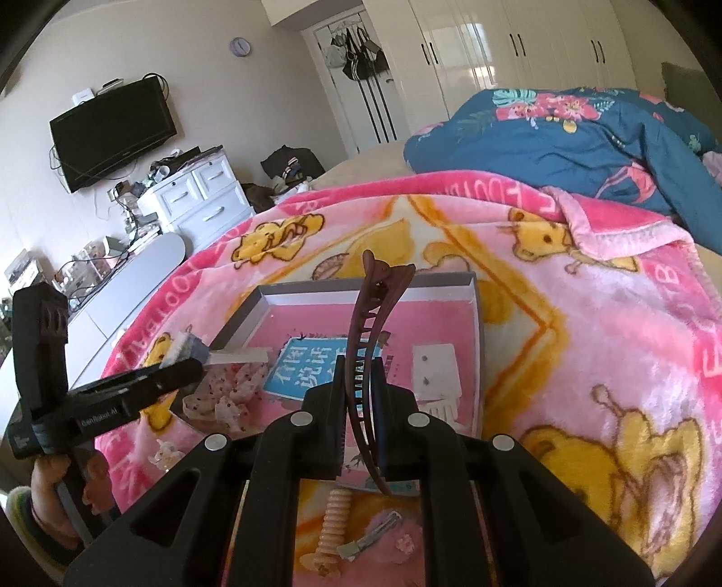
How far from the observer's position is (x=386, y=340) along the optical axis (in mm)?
294

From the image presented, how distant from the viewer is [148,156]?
1153 millimetres

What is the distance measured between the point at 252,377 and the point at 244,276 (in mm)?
305

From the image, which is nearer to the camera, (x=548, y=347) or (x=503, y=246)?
(x=548, y=347)

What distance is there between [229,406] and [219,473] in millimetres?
214

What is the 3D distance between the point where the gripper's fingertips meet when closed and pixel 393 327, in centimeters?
18.1

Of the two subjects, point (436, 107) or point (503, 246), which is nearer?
point (503, 246)

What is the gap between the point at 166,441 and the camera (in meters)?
0.249

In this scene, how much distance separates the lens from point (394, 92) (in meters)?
2.486

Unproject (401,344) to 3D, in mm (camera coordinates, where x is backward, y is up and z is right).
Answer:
(-283, -50, 45)

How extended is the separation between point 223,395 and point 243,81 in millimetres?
2558

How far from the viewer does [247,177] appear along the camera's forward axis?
1.940 metres

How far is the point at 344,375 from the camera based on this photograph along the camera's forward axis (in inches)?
4.08

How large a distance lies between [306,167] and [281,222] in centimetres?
167.3

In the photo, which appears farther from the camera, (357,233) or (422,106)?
(422,106)

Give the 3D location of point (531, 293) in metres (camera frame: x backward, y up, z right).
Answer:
(-0.274, 0.004, 0.199)

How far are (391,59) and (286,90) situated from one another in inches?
42.27

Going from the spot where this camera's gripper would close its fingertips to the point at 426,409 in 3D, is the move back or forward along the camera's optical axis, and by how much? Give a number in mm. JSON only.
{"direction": "forward", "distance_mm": 52}

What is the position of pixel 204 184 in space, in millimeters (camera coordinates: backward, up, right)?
(-1287, 630, -868)

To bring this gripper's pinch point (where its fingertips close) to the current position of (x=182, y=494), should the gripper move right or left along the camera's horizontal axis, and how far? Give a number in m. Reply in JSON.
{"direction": "left", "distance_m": 0.047}

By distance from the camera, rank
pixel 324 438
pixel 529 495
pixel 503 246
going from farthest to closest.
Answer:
pixel 503 246, pixel 324 438, pixel 529 495

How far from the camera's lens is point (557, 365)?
200mm

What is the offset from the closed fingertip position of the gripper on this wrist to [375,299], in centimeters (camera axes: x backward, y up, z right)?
(1.3, 3.6, 0.6)

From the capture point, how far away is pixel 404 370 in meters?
0.256

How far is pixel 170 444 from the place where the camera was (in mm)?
245

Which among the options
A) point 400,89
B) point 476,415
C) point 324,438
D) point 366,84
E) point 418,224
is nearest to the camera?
point 324,438

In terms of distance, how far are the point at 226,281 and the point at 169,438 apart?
0.346 meters
